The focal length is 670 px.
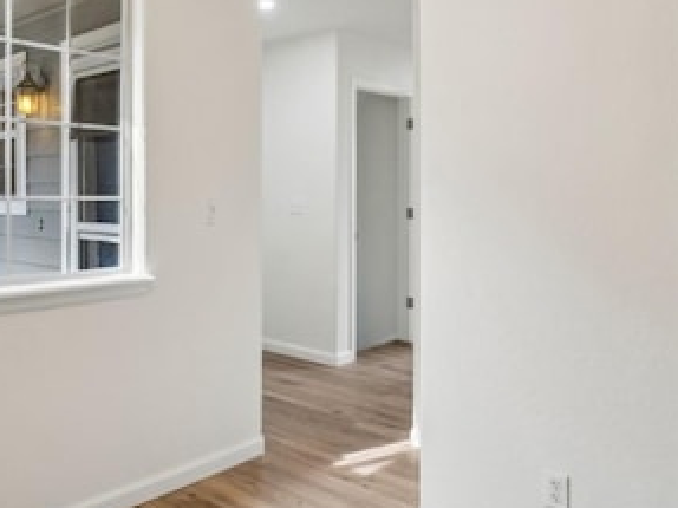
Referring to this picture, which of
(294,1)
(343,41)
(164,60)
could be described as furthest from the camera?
(343,41)

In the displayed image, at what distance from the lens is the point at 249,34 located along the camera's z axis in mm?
3160

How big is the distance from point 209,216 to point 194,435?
1007mm

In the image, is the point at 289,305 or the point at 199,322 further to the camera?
the point at 289,305

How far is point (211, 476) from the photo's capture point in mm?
3114

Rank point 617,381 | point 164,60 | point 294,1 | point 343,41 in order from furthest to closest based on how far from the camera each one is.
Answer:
point 343,41, point 294,1, point 164,60, point 617,381

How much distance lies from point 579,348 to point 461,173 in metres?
0.72

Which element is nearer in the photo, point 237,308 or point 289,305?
point 237,308

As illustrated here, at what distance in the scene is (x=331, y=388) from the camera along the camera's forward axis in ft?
15.0

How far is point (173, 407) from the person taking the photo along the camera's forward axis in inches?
116

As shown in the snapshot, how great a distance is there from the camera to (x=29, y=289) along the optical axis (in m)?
2.38

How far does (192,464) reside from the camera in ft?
9.97

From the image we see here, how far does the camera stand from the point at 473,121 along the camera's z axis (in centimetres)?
246

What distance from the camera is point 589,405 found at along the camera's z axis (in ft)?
7.46

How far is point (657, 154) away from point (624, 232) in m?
0.25

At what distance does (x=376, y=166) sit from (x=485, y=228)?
341 cm

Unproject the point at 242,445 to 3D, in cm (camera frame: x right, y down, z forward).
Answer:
(-49, 92, 328)

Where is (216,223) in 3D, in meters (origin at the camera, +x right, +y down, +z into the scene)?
(-0.59, -0.15, 3.09)

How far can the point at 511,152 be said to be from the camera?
239cm

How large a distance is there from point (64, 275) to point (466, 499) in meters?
1.76

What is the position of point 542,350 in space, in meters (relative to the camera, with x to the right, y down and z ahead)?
(0.67, 0.32, 2.35)

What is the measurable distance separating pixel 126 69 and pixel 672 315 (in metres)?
2.21

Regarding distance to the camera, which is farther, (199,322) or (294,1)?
(294,1)
